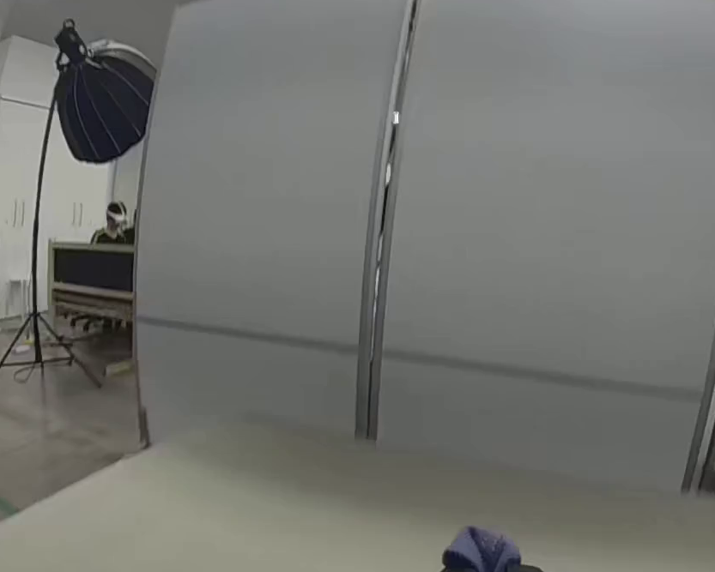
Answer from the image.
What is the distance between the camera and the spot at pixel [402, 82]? Approx. 138.0 centimeters
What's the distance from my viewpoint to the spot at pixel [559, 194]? Approx. 122.2 centimeters
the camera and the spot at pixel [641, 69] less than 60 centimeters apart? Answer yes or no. No
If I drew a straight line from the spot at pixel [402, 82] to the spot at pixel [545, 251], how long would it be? Approx. 65.2 centimeters
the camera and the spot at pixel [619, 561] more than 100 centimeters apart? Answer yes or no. No
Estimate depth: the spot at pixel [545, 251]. Approx. 123.9 centimeters
